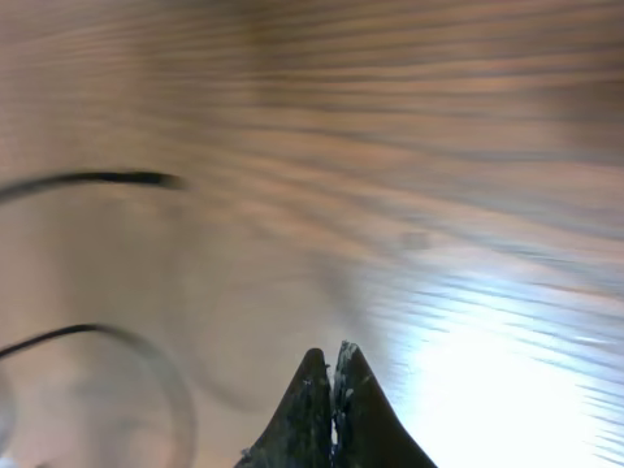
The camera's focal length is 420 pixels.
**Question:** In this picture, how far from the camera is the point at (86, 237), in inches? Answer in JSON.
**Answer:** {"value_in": 15.2}

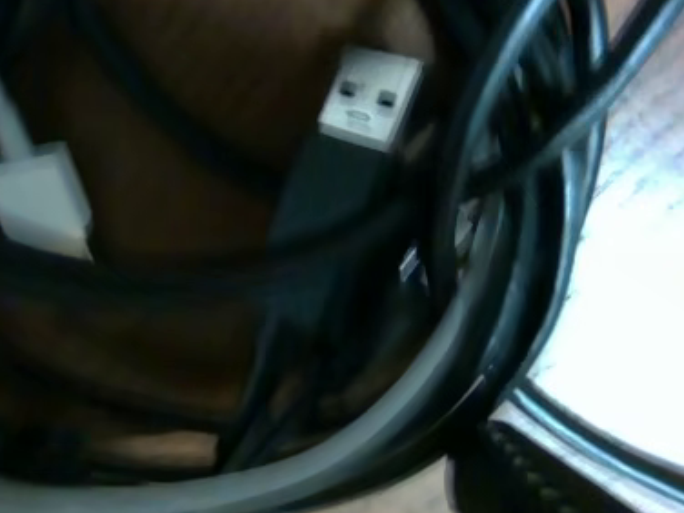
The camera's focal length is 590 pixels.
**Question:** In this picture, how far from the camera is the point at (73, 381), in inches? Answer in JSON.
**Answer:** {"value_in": 4.0}

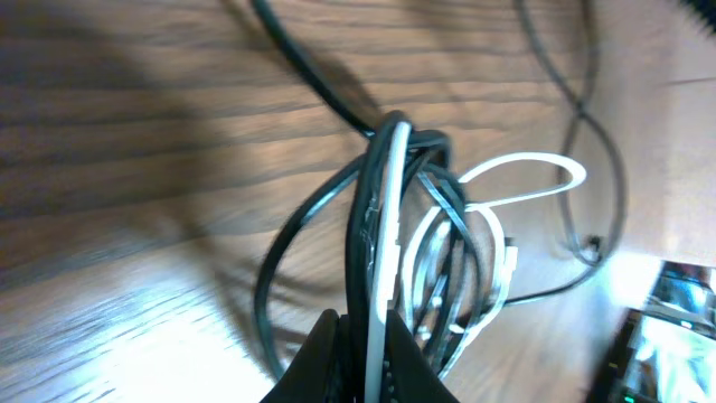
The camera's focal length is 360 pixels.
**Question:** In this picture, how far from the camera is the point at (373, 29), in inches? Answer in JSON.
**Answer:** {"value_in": 6.6}

